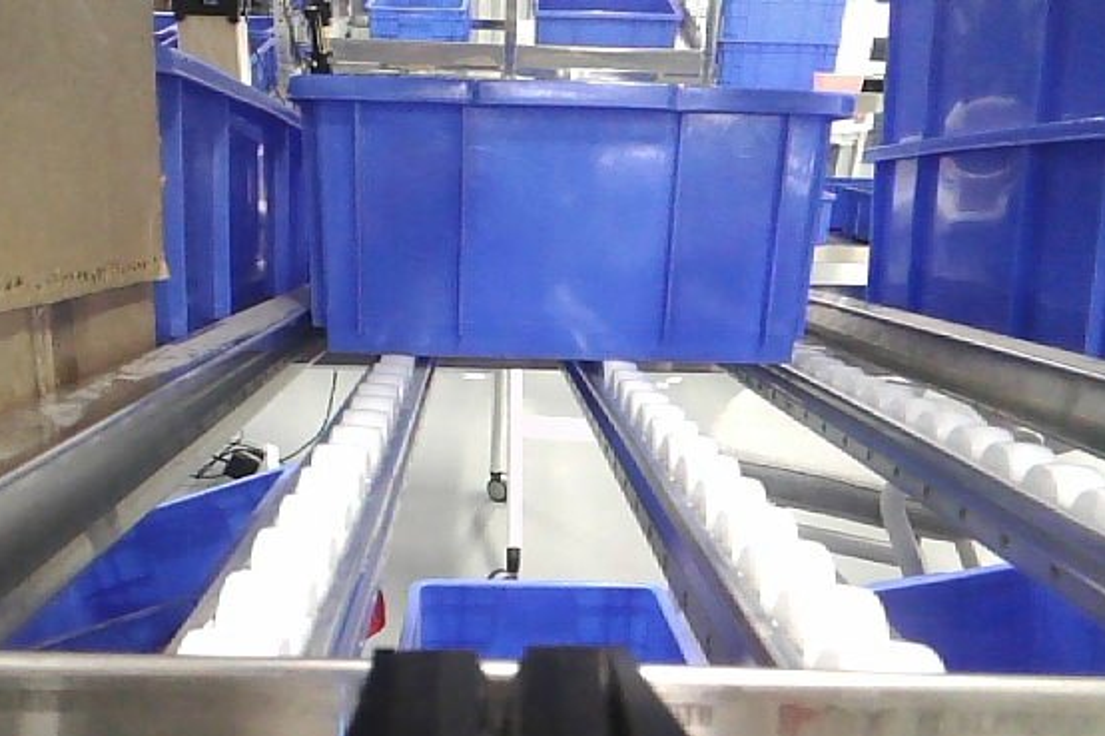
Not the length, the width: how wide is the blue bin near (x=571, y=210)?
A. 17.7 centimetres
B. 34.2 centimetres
A. 17.7 centimetres

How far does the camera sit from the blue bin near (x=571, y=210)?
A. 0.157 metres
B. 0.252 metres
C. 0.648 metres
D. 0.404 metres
C. 0.648 metres

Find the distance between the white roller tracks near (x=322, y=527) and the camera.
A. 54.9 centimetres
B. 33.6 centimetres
B. 33.6 centimetres

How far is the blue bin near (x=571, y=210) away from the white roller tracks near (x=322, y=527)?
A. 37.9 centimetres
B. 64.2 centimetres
A. 37.9 centimetres

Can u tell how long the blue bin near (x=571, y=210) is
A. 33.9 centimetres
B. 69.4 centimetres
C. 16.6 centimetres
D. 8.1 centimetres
A. 33.9 centimetres

